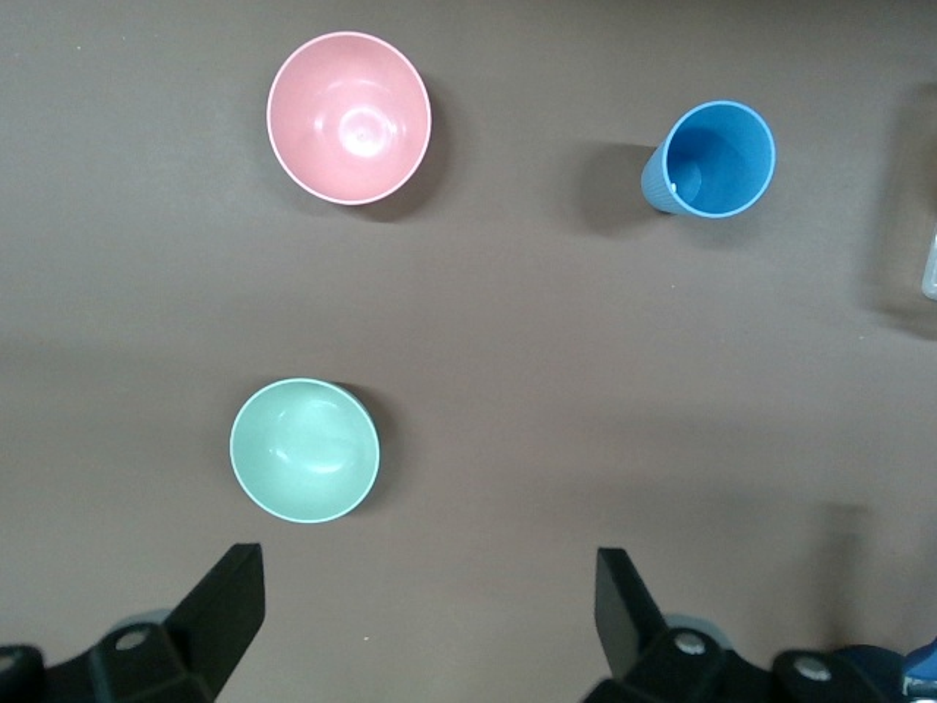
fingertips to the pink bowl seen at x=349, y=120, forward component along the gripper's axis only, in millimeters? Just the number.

369

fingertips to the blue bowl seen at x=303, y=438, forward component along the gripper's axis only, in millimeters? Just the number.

385

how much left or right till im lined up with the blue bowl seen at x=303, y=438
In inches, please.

5.9 left

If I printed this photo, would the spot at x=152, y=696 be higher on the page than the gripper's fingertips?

no

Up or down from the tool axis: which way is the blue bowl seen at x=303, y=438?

down

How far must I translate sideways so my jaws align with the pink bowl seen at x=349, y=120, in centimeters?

9.5 left

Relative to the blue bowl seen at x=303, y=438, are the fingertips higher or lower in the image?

lower

